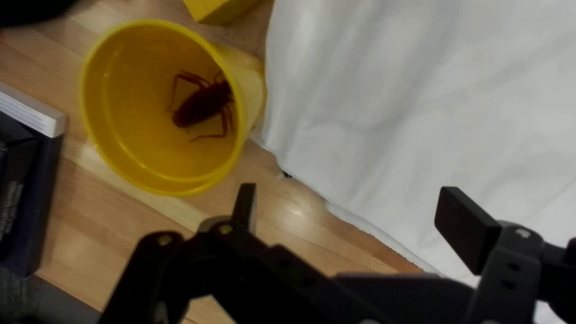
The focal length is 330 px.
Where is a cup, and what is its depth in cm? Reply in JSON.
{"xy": [148, 141], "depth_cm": 20.8}
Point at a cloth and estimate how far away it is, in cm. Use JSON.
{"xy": [405, 112], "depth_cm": 25.8}
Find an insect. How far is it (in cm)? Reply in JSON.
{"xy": [201, 106], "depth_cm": 24.8}
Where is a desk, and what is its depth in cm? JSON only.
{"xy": [292, 225], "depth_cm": 31.6}
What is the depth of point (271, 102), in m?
0.277
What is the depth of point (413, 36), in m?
0.239
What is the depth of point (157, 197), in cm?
33.4
